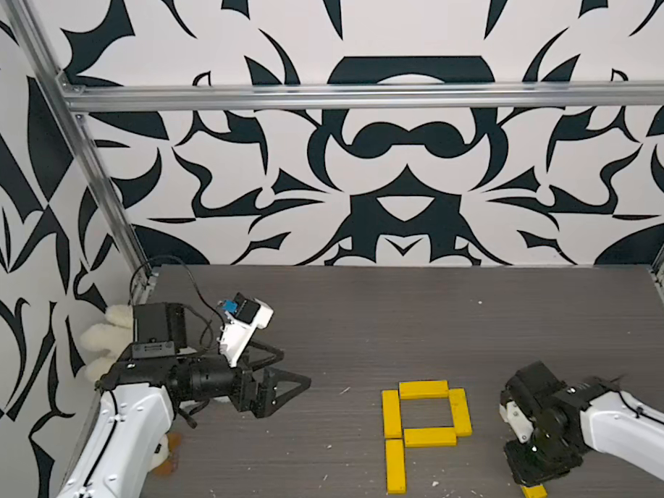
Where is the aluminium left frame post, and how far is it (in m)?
(136, 264), 1.233 m
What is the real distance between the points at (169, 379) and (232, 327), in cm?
12.5
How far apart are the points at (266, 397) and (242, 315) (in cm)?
11.1
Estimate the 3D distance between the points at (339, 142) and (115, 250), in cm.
54.3
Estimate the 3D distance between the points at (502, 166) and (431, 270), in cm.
28.7
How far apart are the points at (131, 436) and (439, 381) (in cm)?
61.1
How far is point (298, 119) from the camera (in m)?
0.999
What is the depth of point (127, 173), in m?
1.070
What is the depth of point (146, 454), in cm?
54.0
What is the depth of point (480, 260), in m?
1.267
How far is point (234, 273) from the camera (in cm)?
125.6
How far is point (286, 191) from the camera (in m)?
1.106
